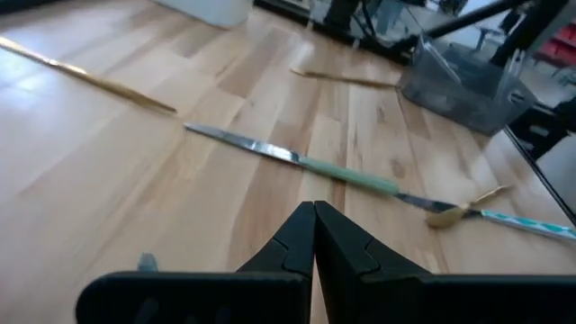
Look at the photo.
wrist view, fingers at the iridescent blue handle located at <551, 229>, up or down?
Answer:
down
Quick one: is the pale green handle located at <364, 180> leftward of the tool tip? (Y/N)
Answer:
N
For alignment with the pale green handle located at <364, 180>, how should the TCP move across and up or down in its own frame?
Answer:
64 mm right, 59 mm down
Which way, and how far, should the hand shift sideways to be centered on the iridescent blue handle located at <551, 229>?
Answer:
293 mm right
